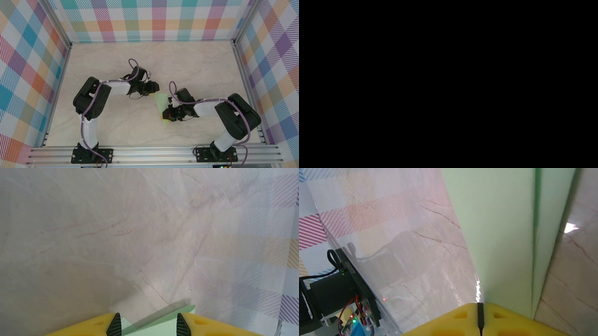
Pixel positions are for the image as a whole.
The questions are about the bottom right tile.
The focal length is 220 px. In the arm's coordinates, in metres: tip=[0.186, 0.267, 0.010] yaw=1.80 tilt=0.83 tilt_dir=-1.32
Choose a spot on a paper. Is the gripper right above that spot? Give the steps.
Paper: at (497, 197)
Where the gripper would land: (487, 311)
Offset right in the image: about 0.005 m
Offset up in the image: about 0.052 m
Image right, in the arm's axes = (cos(yaw), sin(yaw)) = (cos(1.80), sin(1.80)) = (-0.227, 0.974)
Image up, in the arm's axes = (-sin(yaw), cos(yaw)) = (-0.974, -0.227)
Move = offset right * image right + offset up * image up = 0.005 * (-0.227, 0.974) + 0.052 * (-0.974, -0.227) = (-0.052, -0.007) m
Goal = tip + move = (0.186, 0.267) + (-0.052, -0.007) = (0.134, 0.260) m
Distance to move = sqrt((-0.052)^2 + (-0.007)^2) = 0.052 m
Lined up (within 0.02 m)? 0.052 >= 0.02, so no
